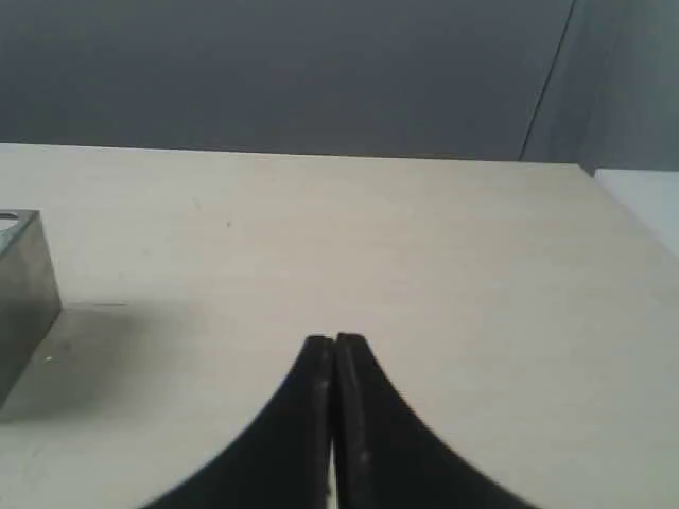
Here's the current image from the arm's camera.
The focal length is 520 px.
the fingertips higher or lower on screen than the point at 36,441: Higher.
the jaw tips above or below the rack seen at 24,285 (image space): Below.
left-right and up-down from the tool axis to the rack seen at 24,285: Left by 20.0 cm, then down by 8.0 cm.
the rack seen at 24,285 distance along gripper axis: 20.9 cm.
